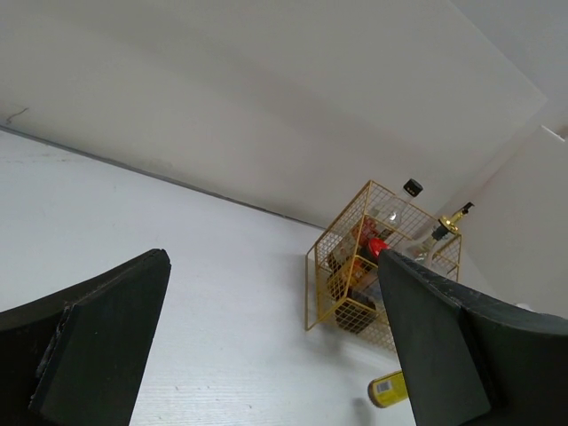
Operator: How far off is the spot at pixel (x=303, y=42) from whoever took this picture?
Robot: I'd estimate 24.3 in.
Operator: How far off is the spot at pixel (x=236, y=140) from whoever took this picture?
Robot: I'd estimate 28.5 in.
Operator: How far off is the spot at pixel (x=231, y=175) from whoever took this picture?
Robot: I'd estimate 30.7 in.
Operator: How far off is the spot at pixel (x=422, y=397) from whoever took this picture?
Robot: I'd estimate 4.2 in.
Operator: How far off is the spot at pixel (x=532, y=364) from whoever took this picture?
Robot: I'd estimate 2.4 in.
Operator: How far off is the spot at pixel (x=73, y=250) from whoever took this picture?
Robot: I'd estimate 19.7 in.
